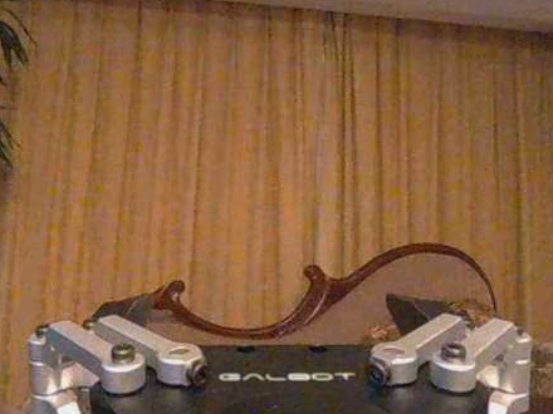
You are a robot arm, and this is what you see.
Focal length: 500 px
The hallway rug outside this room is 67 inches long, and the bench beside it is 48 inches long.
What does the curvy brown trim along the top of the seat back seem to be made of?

Polished, carved wood

How far does the spot at pixel 493,142 lie from the point of view of this shot (m)?

approx. 2.87 m

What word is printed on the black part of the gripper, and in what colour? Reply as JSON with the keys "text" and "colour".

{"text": "GALBOT", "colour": "white"}

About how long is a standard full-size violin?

A full-size violin is about 59 to 60 centimetres long.

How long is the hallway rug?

67 inches

Depth check: is the sofa at 318,289 in front of the spot at pixel 475,70 from the camera's point of view? True or false?

true

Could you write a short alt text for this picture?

A silver and black robotic gripper faces a sofa with a curved wooden frame in front of tall golden curtains.

